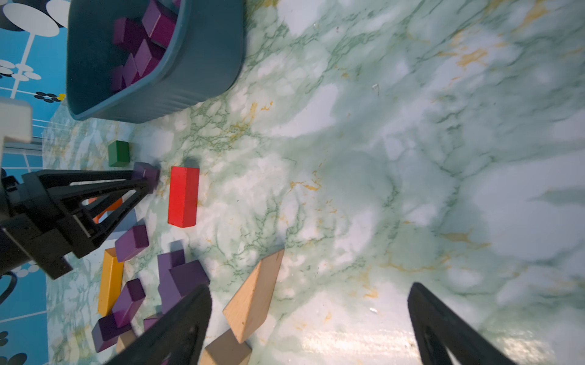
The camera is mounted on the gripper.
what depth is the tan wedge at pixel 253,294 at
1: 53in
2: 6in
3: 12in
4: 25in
2
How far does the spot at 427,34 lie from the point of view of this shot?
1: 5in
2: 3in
1
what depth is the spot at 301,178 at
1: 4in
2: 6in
2
